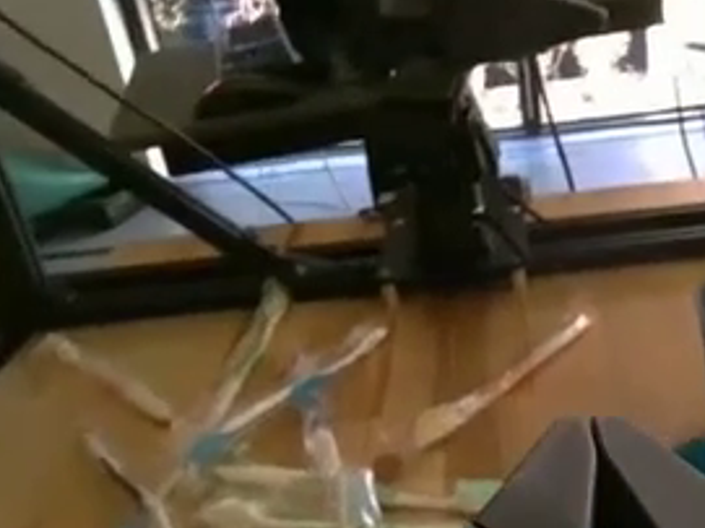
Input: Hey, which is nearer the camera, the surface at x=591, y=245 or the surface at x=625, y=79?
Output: the surface at x=591, y=245
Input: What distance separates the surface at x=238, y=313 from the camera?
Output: 72.5 centimetres
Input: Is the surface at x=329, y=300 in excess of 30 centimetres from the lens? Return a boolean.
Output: true
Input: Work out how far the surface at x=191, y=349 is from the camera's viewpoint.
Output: 68.2 centimetres
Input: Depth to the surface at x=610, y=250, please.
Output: 67.6 centimetres
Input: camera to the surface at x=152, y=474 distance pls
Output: 52.9 centimetres
